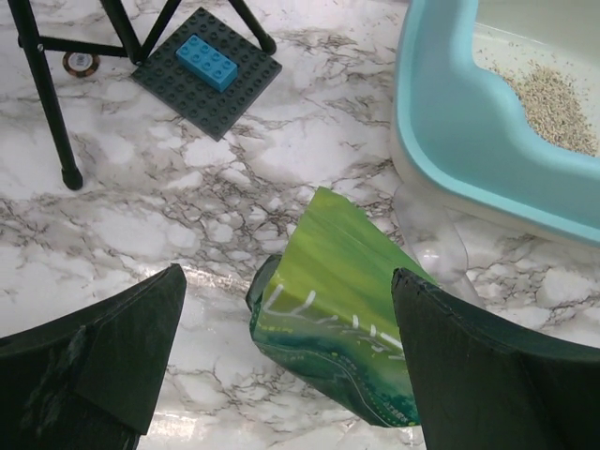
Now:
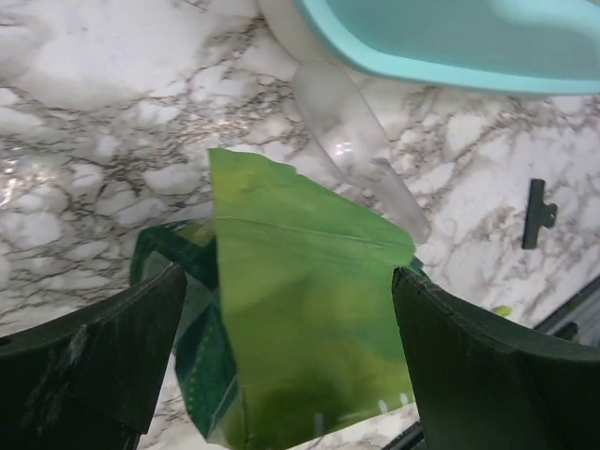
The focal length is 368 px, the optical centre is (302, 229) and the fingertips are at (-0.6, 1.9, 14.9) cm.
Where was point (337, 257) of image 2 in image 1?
[368, 259]
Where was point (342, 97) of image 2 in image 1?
[438, 222]
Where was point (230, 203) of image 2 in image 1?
[318, 207]
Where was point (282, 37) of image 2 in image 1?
[400, 172]
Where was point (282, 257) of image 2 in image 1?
[333, 240]
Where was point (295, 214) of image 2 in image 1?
[353, 231]
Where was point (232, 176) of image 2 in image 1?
[324, 198]
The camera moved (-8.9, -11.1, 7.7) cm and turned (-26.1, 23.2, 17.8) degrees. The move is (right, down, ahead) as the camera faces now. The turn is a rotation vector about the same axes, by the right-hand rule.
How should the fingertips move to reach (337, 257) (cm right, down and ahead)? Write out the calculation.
Match in image 1: (368, 259)
Lens distortion: small
With the camera's turn undone = (368, 259) rotated by (26.1, -23.2, -17.8) degrees = (194, 85)
Disparity in y = 85 - 257 = -172 px
Pixels from centre = 85 - 229 = -144 px
Depth = (focal length * move down - pixels from centre * move ahead) / disparity = (368 * (-11.1) - (-144) * 7.7) / (-172) = (-4084.8 - (-1108.8)) / (-172) = -2976 / (-172) = 17.3 cm
Right of the camera = (x - centre x) * depth / focal length = (337 - 302) * 17.3 / 368 = 1.6 cm
Down from the camera = (y - centre y) * depth / focal length = (257 - 229) * 17.3 / 368 = 1.3 cm
Offset = (right, down, depth) - fingertips = (1.6, 1.3, 17.3) - (-0.6, 1.9, 14.9) = (2.2, -0.6, 2.4) cm
Between the fingers? no
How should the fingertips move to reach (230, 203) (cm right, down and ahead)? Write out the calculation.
Match in image 1: (318, 207)
Lens distortion: small
With the camera's turn undone = (318, 207) rotated by (26.1, -23.2, -17.8) degrees = (112, 34)
Disparity in y = 34 - 203 = -169 px
Pixels from centre = 34 - 229 = -195 px
Depth = (focal length * move down - pixels from centre * move ahead) / disparity = (368 * (-11.1) - (-195) * 7.7) / (-169) = (-4084.8 - (-1501.5)) / (-169) = -2583.3 / (-169) = 15.3 cm
Right of the camera = (x - centre x) * depth / focal length = (230 - 302) * 15.3 / 368 = -3.0 cm
Down from the camera = (y - centre y) * depth / focal length = (203 - 229) * 15.3 / 368 = -1.1 cm
Offset = (right, down, depth) - fingertips = (-3.0, -1.1, 15.3) - (-0.6, 1.9, 14.9) = (-2.4, -3.0, 0.4) cm
Between the fingers? no
